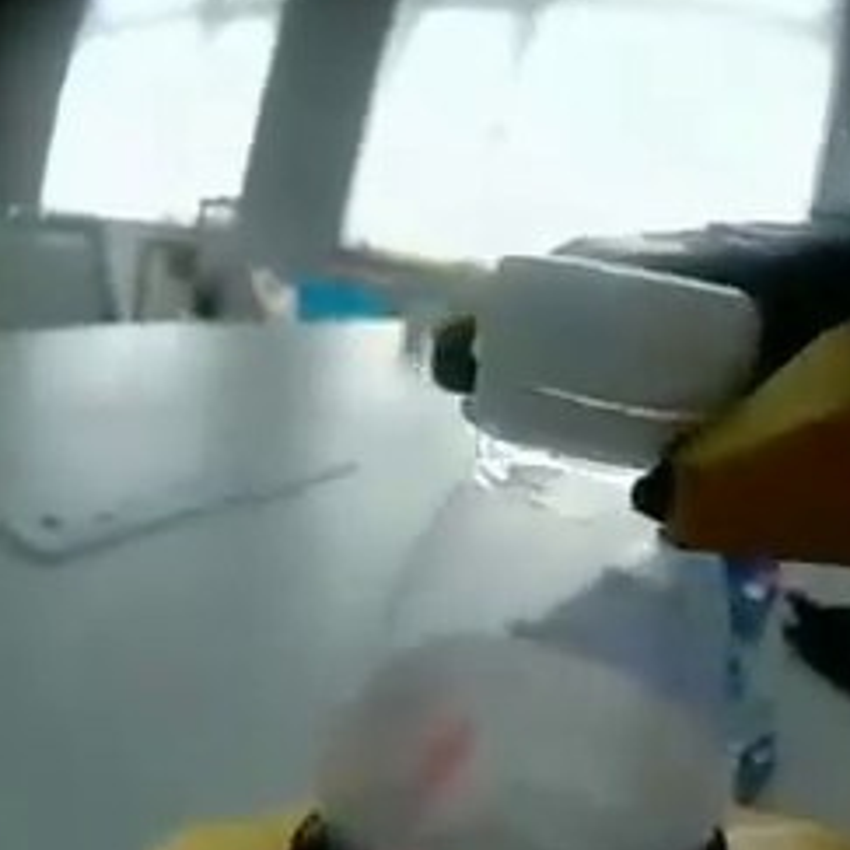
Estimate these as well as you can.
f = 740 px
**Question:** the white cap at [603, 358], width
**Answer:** Looks like 3.0 cm.

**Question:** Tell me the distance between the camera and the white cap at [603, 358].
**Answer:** That's 7.8 cm.

